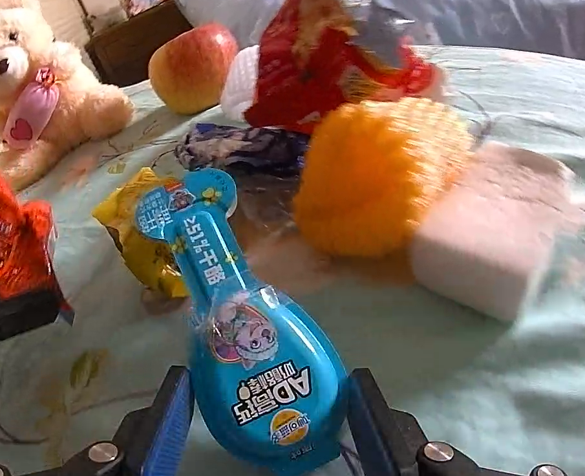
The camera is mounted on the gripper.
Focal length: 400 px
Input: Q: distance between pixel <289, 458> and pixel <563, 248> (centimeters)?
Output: 14.3
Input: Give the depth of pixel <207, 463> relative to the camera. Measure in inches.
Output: 4.8
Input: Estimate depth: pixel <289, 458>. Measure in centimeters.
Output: 10.4
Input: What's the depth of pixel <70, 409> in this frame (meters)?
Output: 0.155
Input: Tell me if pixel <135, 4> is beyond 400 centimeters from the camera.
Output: No
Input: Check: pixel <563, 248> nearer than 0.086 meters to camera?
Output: No
